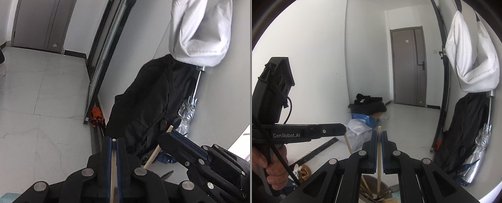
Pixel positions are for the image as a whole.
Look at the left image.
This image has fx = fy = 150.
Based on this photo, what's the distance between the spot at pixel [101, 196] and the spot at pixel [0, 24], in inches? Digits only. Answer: 87
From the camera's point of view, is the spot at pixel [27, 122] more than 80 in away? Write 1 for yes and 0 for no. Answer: 0
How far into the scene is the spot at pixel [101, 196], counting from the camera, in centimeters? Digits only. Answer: 6
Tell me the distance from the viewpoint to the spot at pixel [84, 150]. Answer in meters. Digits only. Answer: 0.93
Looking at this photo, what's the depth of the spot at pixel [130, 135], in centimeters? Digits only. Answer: 49
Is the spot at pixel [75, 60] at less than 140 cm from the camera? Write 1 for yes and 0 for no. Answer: 0
